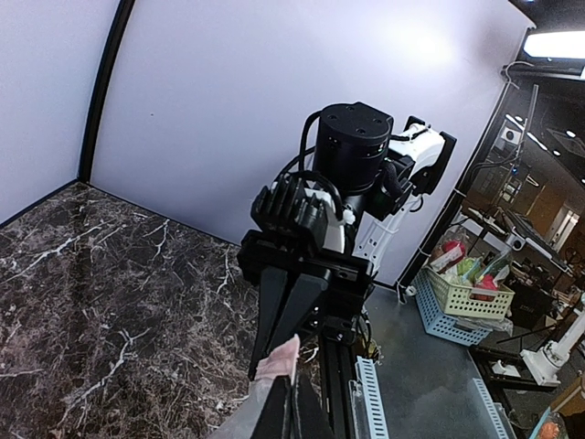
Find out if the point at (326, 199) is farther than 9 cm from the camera yes
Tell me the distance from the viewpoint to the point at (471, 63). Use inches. 24.8 in
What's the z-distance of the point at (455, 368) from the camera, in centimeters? 66.8 cm
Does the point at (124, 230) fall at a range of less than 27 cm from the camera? no
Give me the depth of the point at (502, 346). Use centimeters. 82.2 cm
